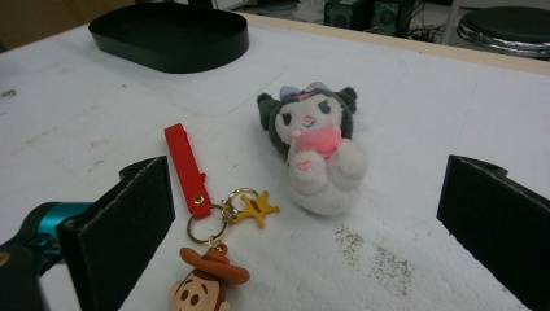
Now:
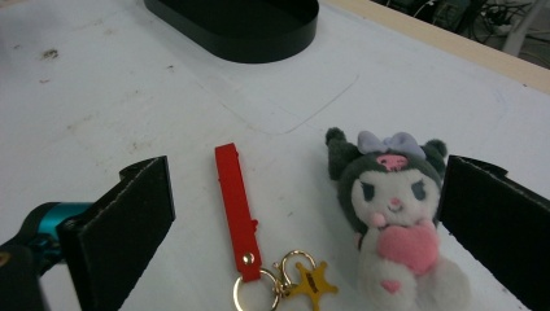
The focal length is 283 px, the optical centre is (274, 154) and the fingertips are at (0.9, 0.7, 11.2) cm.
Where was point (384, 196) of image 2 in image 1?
[298, 116]
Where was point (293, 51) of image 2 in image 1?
[231, 58]
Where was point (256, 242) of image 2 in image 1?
[205, 190]
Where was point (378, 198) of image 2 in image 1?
[294, 120]
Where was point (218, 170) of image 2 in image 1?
[168, 143]
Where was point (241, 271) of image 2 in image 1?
[193, 210]
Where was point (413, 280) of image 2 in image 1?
[322, 160]
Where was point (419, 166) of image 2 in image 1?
[323, 92]
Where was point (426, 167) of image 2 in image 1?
[329, 92]
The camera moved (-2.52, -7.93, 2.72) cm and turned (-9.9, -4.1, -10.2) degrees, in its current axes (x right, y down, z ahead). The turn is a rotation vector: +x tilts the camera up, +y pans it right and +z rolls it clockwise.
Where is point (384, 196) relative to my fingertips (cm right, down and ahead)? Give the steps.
In image 1: (298, 116)
Lens distortion: small
Corrected for the turn = (298, 116) rotated by (9.9, 4.1, 10.2) degrees = (331, 71)
Parallax in y = 71 - 196 = -125 px
Pixels from centre = 71 - 154 = -83 px
Depth = (focal length * move down - pixels from centre * move ahead) / parallax = (283 * (-7.93) - (-83) * 2.72) / (-125) = (-2244.19 - (-225.76)) / (-125) = -2018.43 / (-125) = 16.1 cm
Right of the camera = (x - centre x) * depth / focal length = (384 - 274) * 16.1 / 283 = 6.3 cm
Down from the camera = (y - centre y) * depth / focal length = (196 - 154) * 16.1 / 283 = 2.4 cm
From the fingertips = (right, down, depth) - fingertips = (6.3, 2.4, 16.1) - (0.9, 0.7, 11.2) = (5.4, 1.7, 4.9) cm
Would the fingertips close on that exact spot? no
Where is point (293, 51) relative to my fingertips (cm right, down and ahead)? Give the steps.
In image 1: (231, 58)
Lens distortion: small
Corrected for the turn = (231, 58) rotated by (9.9, 4.1, 10.2) degrees = (272, -4)
Parallax in y = -4 - 51 = -55 px
Pixels from centre = -4 - 154 = -158 px
Depth = (focal length * move down - pixels from centre * move ahead) / parallax = (283 * (-7.93) - (-158) * 2.72) / (-55) = (-2244.19 - (-429.76)) / (-55) = -1814.43 / (-55) = 33.0 cm
Right of the camera = (x - centre x) * depth / focal length = (293 - 274) * 33.0 / 283 = 2.2 cm
Down from the camera = (y - centre y) * depth / focal length = (51 - 154) * 33.0 / 283 = -12.0 cm
From the fingertips = (right, down, depth) - fingertips = (2.2, -12.0, 33.0) - (0.9, 0.7, 11.2) = (1.3, -12.7, 21.8) cm
Would the fingertips close on that exact spot? no
